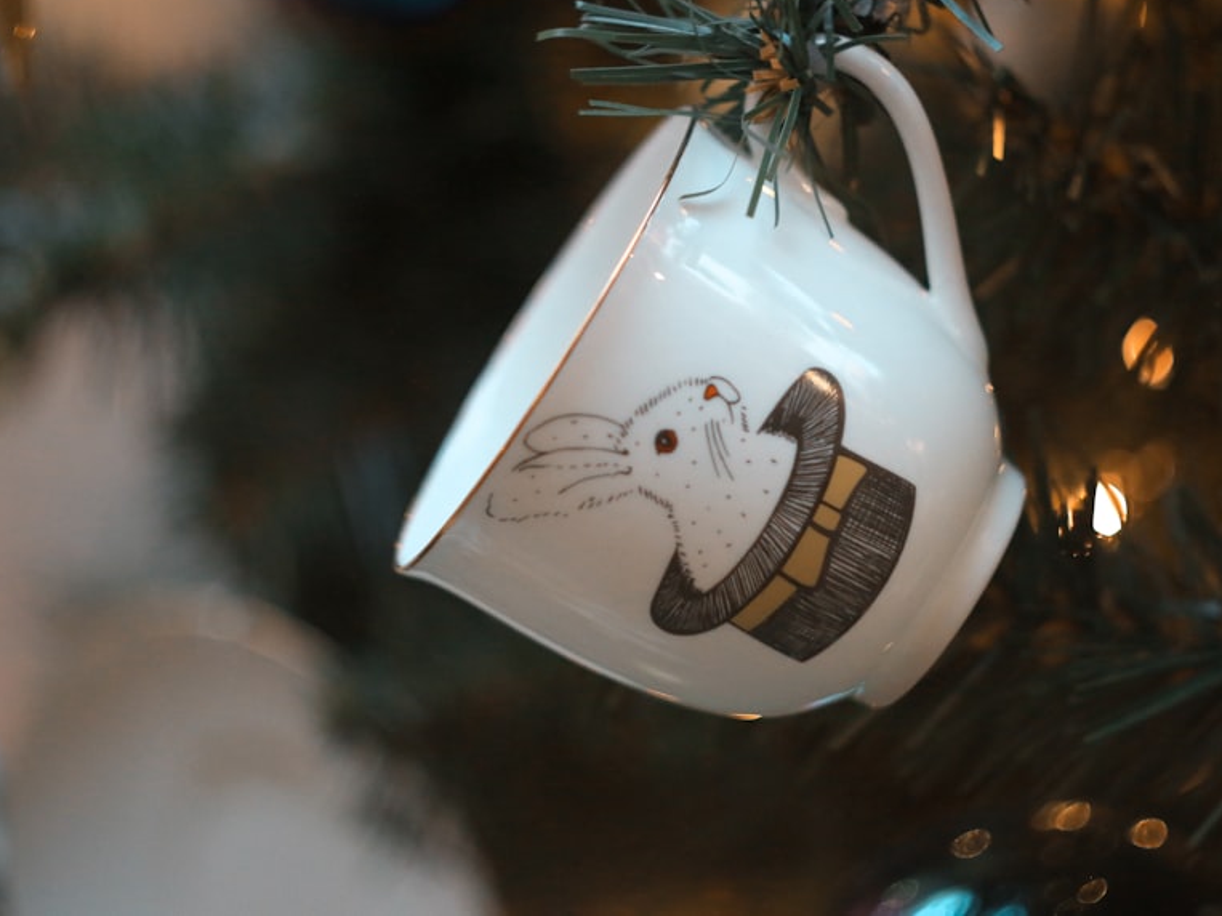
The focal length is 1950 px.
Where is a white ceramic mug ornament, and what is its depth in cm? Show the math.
Position in the image: (734, 437)
Opposite edges: (542, 639), (950, 202)
Span in pixels = √((950 - 542)² + (639 - 202)²) = 598 px
Real span ≈ 8.2 cm
Distance from the camera = focal length × real span / span in pixels = 1950 × 8.2 / 598 = 26.7 cm
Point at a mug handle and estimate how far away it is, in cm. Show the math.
Position in the image: (928, 192)
Opposite edges: (870, 48), (982, 369)
Span in pixels = √((982 - 870)² + (369 - 48)²) = 340 px
Real span ≈ 4.8 cm
Distance from the camera = focal length × real span / span in pixels = 1950 × 4.8 / 340 = 27.5 cm
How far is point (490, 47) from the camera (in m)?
0.362
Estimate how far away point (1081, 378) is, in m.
0.335
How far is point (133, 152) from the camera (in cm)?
35.3
